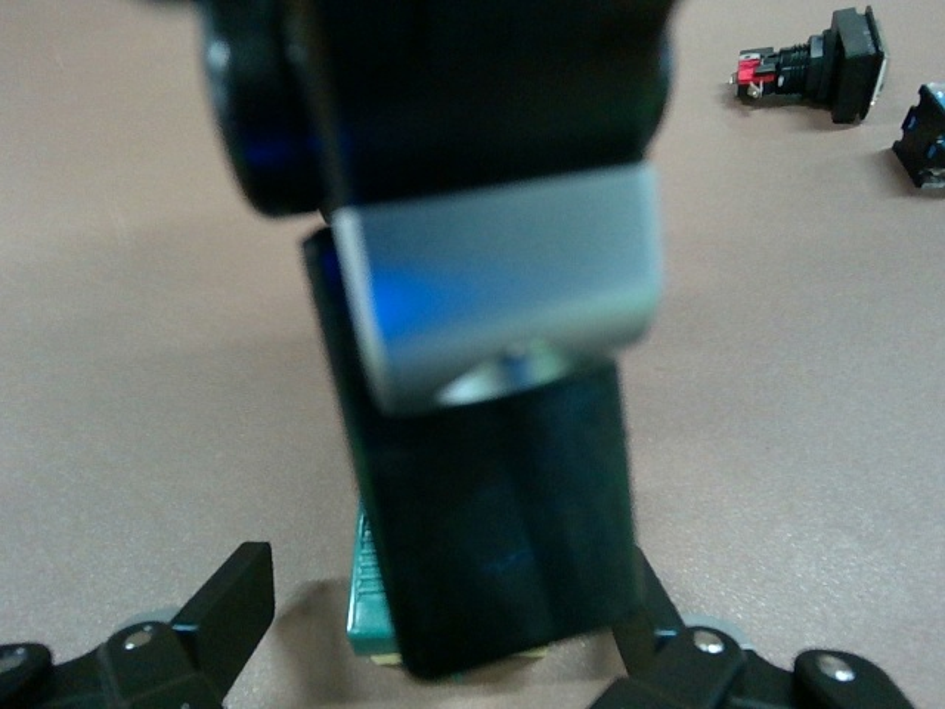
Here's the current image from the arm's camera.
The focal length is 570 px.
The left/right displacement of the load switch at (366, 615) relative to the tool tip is 13 mm left.
